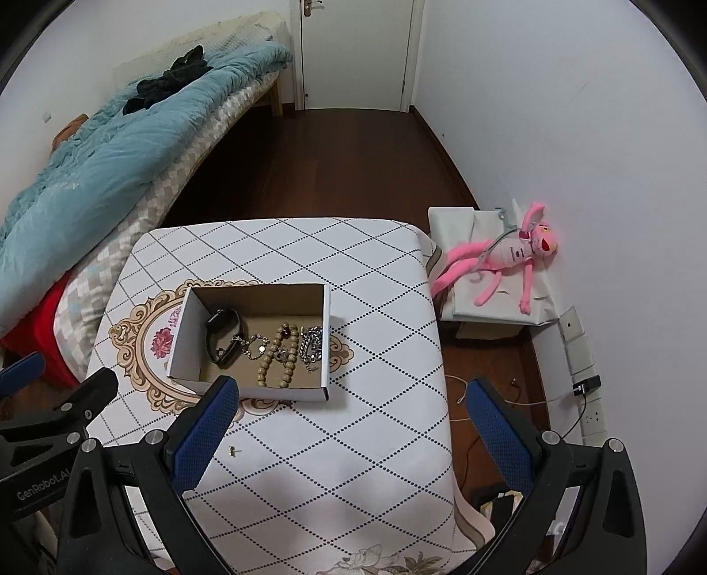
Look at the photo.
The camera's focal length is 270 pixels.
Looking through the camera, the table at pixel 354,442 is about 11.0 in away.
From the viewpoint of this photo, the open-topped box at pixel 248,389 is 10.0 in away.
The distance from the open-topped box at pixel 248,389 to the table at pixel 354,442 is 5.2 in.
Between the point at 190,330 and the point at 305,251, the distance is 8.4 in.
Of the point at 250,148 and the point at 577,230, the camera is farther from the point at 250,148.
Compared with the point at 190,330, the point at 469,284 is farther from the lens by 16.2 in.
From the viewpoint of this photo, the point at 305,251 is 16.6 in away.
